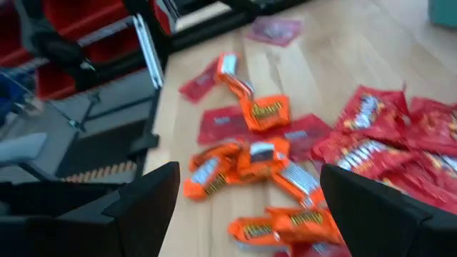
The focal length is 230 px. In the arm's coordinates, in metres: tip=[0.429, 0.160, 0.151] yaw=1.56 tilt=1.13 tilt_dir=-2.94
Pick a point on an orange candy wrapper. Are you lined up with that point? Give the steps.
Orange candy wrapper: pixel (307, 225)
Going straight down, the gripper lands at: (305, 245)
Offset right in the image ≈ 0.007 m
Offset up in the image ≈ 0.014 m
Image right, in the arm's axes = (cos(yaw), sin(yaw)) = (cos(1.56), sin(1.56)) = (0.011, 1.000)
Image up, in the arm's axes = (-sin(yaw), cos(yaw)) = (-1.000, 0.011)
Move = offset right · image right + offset up · image up = 0.007 · (0.011, 1.000) + 0.014 · (-1.000, 0.011) = (-0.014, 0.007) m
Target = tip + move = (0.429, 0.160) + (-0.014, 0.007) = (0.415, 0.167) m
Distance to move = √((-0.014)² + 0.007²) = 0.016 m
Lined up (within 0.02 m)? 0.016 < 0.02, so yes
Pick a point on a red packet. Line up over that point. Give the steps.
Red packet: pixel (275, 31)
Going straight down, the gripper lands at: (305, 245)
Offset right in the image ≈ 0.023 m (measured in the arm's xy plane; from this camera angle, the point appears left of the landing spot)
Offset up in the image ≈ 0.389 m
Image right, in the arm's axes = (cos(yaw), sin(yaw)) = (cos(1.56), sin(1.56)) = (0.011, 1.000)
Image up, in the arm's axes = (-sin(yaw), cos(yaw)) = (-1.000, 0.011)
Move = offset right · image right + offset up · image up = 0.023 · (0.011, 1.000) + 0.389 · (-1.000, 0.011) = (-0.389, 0.027) m
Target = tip + move = (0.429, 0.160) + (-0.389, 0.027) = (0.040, 0.187) m
Distance to move = √((-0.389)² + 0.027²) = 0.390 m
Lined up already (within 0.02 m)? 0.390 ≥ 0.02, so no
